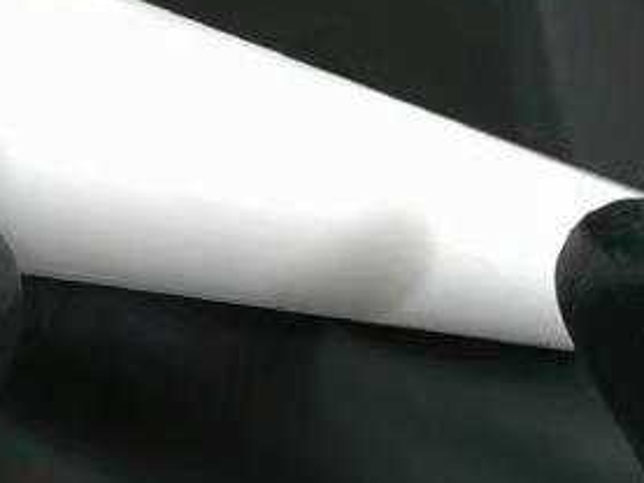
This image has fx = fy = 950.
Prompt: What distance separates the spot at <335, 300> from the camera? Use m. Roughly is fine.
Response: 0.14

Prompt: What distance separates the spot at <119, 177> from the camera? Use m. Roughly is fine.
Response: 0.11

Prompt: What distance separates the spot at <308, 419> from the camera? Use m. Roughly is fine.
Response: 0.14

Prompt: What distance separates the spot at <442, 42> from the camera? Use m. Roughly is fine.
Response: 0.20

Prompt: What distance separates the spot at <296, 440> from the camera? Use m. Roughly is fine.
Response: 0.14

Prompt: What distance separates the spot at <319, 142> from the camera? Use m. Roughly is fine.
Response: 0.12

